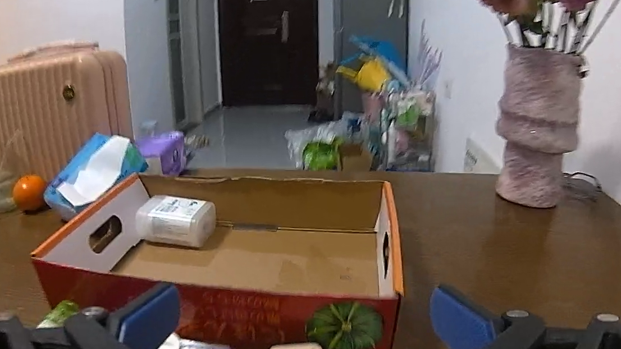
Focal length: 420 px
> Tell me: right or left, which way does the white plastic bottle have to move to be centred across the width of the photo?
Right.
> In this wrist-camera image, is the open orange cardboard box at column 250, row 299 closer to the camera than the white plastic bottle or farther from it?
Closer.
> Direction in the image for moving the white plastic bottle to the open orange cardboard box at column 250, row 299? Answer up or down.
Down.
